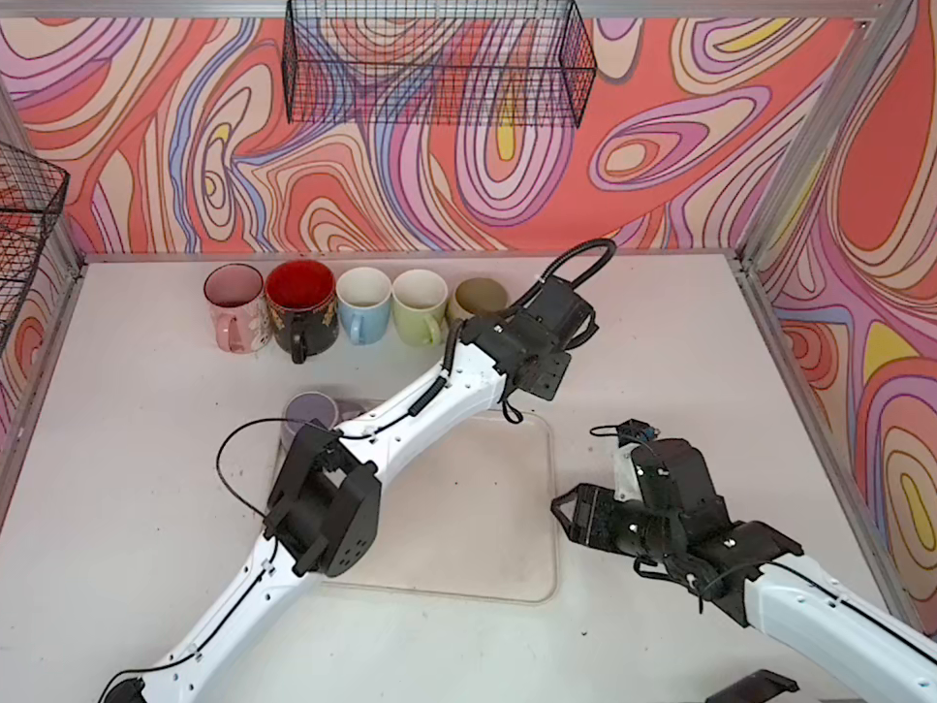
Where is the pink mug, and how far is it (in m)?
(234, 295), 1.064 m
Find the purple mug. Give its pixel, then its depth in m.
(309, 406), 0.940 m
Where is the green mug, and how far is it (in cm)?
(420, 307), 102.8 cm
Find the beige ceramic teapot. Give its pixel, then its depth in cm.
(465, 296), 109.2 cm
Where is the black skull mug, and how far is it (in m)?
(302, 305), 1.020 m
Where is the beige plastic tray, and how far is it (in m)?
(472, 515), 0.917 m
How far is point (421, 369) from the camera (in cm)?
108.5
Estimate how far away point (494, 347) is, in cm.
72.0
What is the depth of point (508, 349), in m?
0.720
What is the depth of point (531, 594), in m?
0.862
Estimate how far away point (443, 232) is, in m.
1.242
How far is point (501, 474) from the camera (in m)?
0.964
